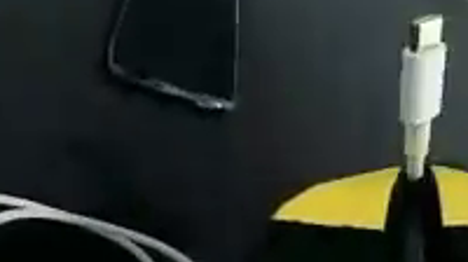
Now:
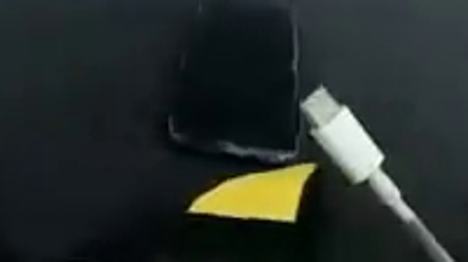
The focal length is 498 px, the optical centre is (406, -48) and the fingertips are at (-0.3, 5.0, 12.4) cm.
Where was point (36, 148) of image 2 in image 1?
out of view
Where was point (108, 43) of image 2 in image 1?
out of view
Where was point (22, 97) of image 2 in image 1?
out of view
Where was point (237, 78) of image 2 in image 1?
[178, 20]
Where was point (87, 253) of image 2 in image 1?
[24, 186]
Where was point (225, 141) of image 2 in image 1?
[163, 80]
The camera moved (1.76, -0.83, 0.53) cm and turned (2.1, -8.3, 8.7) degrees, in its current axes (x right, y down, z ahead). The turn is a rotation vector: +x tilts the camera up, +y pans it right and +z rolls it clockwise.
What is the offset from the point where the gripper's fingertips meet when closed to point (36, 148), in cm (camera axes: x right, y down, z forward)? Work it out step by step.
In image 1: out of view, so can't triangulate
Depth: about 18.4 cm
Right of the camera: about -18.7 cm
Down from the camera: about 9.9 cm
From the fingertips = (right, down, depth) - fingertips = (-18.7, 9.9, 18.4) - (-0.3, 5.0, 12.4) = (-18.4, 4.9, 6.0) cm
Is that point where the fingertips would close? no
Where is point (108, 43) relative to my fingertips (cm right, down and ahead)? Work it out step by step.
In image 1: out of view, so can't triangulate
Depth: about 28.4 cm
Right of the camera: about -19.8 cm
Down from the camera: about 6.0 cm
From the fingertips = (right, down, depth) - fingertips = (-19.8, 6.0, 28.4) - (-0.3, 5.0, 12.4) = (-19.5, 1.0, 16.0) cm
Is that point where the fingertips would close? no
